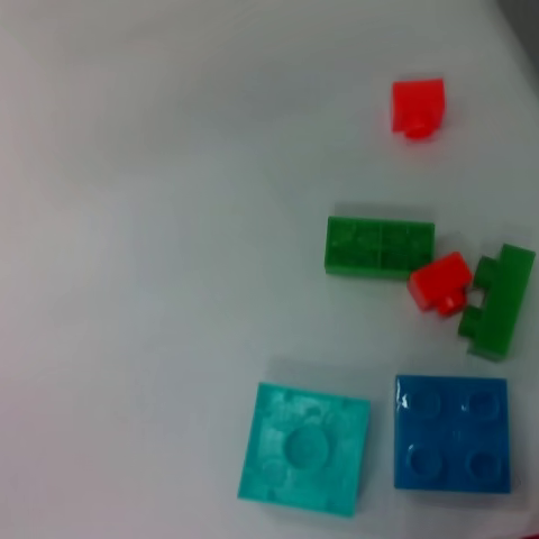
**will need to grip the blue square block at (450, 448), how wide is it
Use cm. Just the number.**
3.1

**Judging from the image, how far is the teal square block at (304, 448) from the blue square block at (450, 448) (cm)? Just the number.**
4.0

